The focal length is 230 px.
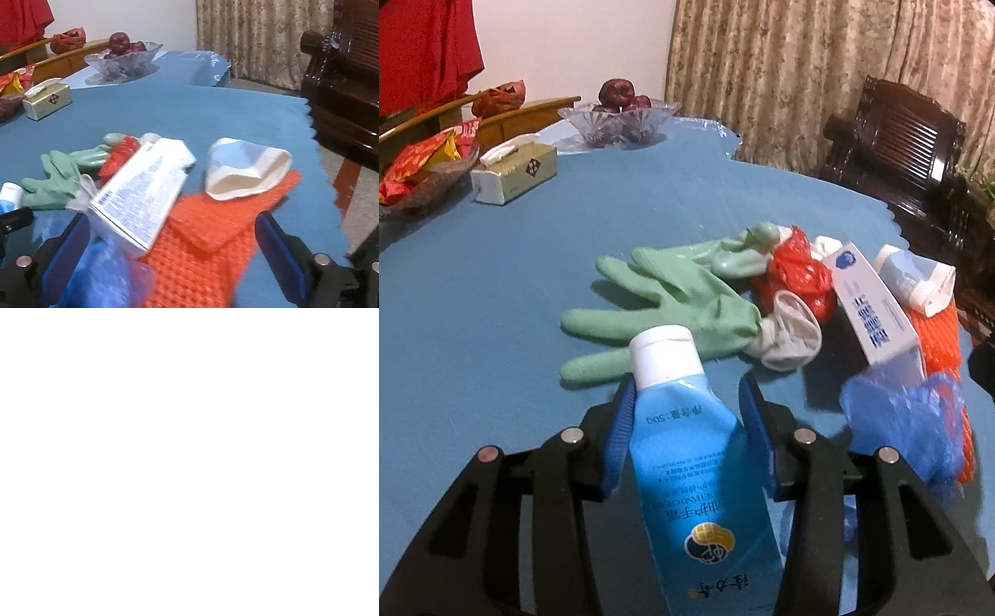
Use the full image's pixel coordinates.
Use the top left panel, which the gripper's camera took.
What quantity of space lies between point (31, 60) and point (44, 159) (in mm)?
1237

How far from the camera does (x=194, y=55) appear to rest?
2.967ft

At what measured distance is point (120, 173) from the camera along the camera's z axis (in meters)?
0.178

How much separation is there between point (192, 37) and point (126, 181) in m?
2.582

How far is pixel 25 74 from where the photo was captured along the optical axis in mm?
557

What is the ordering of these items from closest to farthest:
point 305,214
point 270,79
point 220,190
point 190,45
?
point 220,190
point 305,214
point 270,79
point 190,45

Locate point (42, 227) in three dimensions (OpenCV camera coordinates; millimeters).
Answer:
(-168, 87, 209)

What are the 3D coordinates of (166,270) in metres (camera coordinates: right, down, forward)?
(-0.017, 0.092, 0.159)

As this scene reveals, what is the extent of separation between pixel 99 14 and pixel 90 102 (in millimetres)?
1485

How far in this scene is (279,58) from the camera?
1.913 m

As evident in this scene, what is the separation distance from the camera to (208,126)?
377 mm

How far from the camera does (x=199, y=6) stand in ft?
7.183

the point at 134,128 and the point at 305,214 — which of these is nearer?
the point at 305,214

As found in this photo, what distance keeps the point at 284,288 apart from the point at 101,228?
128mm

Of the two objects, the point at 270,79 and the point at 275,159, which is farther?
the point at 270,79

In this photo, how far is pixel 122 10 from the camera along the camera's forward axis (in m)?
1.627

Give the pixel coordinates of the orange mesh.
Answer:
[198, 268]

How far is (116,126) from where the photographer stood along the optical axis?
399mm
